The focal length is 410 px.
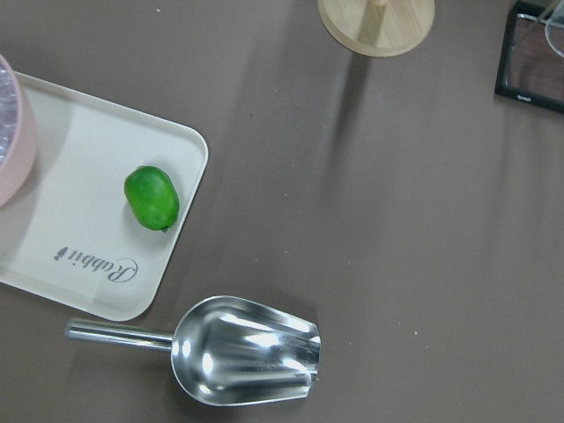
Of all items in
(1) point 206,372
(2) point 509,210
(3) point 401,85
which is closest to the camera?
(1) point 206,372

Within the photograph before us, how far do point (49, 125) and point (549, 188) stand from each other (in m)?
0.585

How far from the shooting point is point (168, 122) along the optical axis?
469 mm

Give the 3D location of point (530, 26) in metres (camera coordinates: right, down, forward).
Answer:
(0.320, -0.237, 0.523)

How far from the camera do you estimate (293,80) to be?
496 mm

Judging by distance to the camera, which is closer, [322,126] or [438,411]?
[438,411]

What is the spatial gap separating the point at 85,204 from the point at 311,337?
28.2 cm

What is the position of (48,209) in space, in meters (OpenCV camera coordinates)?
(-0.255, -0.001, 0.441)

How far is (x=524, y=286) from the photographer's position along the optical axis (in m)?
0.449

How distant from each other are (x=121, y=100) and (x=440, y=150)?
381mm

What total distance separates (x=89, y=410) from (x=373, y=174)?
0.385 m

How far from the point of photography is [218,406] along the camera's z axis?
1.325 ft

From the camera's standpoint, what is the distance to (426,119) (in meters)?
0.492

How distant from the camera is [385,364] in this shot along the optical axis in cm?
42.2

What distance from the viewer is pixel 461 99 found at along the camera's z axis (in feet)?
1.644

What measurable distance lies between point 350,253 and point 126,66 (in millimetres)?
345

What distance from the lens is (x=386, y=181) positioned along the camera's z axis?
1.542 feet

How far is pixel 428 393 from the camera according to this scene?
417 mm

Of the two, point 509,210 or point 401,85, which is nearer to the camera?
point 509,210

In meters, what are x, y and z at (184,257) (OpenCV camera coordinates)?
(-0.106, 0.051, 0.437)

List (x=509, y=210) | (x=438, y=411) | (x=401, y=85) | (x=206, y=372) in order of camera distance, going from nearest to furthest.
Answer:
(x=206, y=372) → (x=438, y=411) → (x=509, y=210) → (x=401, y=85)

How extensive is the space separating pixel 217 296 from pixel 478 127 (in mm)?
366

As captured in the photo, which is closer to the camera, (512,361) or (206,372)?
(206,372)
